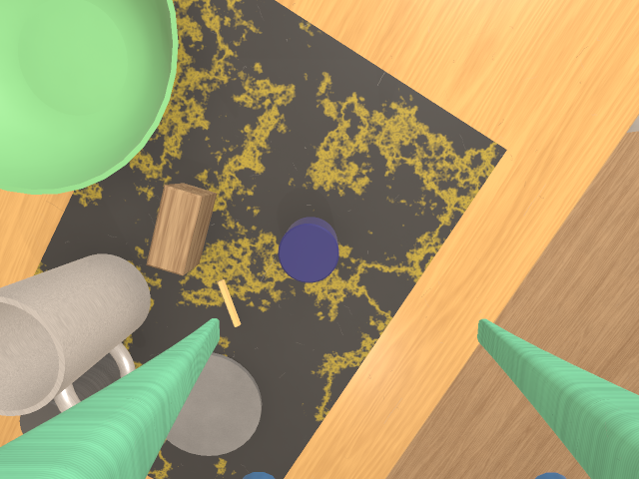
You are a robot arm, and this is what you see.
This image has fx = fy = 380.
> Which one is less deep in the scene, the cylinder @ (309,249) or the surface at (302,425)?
The cylinder @ (309,249)
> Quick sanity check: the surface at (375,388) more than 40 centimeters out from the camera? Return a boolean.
False
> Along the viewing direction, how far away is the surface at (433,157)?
26.2 centimeters
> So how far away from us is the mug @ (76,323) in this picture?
20.5 centimeters
